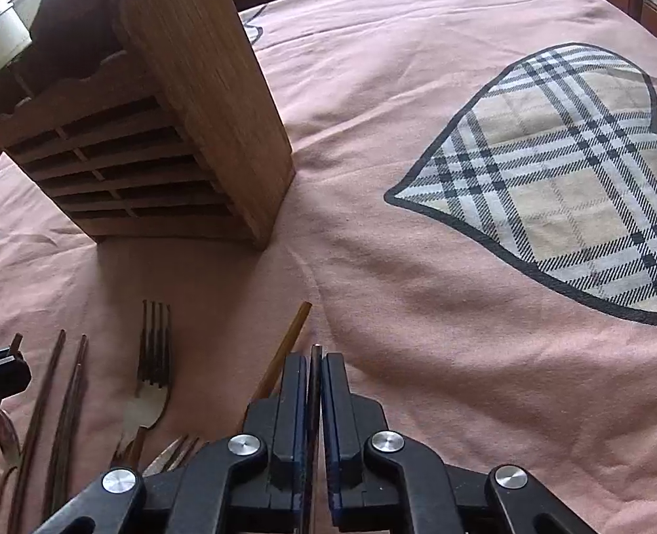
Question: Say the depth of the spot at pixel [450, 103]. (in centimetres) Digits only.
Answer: 22.1

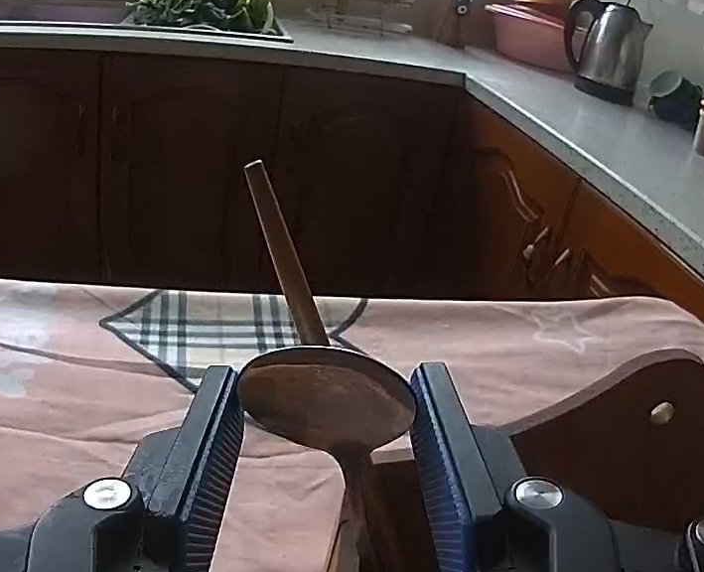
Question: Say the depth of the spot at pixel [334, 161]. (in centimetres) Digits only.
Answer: 121.8

